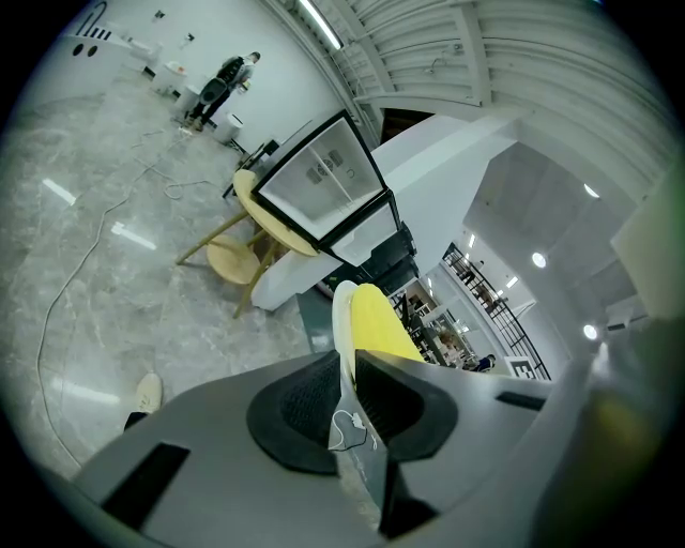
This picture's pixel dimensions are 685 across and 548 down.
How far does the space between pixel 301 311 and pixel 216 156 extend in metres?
2.784

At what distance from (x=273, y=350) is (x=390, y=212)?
1.224 m

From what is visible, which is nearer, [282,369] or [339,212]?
[282,369]

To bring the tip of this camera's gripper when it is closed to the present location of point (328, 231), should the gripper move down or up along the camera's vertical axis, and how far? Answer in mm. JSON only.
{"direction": "up", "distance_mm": 268}

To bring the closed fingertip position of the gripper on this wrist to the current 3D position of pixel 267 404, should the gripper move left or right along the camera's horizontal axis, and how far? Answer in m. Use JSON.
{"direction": "left", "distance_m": 0.037}

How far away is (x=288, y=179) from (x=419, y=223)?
1083 mm

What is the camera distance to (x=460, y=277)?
5567mm

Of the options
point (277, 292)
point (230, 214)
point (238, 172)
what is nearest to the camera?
point (238, 172)

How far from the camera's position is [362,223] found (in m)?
0.798

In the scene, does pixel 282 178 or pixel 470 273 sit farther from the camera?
pixel 470 273

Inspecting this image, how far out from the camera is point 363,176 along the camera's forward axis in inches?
32.68

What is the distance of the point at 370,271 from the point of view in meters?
1.642

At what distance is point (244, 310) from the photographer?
1065 mm

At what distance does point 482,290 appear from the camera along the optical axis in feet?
16.907

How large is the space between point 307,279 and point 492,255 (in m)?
6.379

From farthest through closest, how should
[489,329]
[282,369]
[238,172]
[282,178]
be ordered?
[489,329]
[282,178]
[238,172]
[282,369]

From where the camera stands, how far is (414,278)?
240.6 cm

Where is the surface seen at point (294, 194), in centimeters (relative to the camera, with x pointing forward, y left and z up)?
(80.3, 26.5, 42.6)

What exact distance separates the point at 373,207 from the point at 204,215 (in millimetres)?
1470

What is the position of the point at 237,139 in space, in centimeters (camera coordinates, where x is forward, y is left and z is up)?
(246.2, 225.5, 282.1)

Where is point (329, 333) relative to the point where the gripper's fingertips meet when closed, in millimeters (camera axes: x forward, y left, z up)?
(1169, 131, -442)

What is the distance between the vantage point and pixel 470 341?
4.784 meters

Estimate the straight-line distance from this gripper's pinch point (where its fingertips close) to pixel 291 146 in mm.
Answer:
710

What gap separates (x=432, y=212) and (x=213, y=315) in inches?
71.38

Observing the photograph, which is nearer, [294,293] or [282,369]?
[282,369]

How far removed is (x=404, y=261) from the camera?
202.7 centimetres

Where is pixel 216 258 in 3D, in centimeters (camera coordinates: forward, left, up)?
(76.9, 71.2, 8.2)
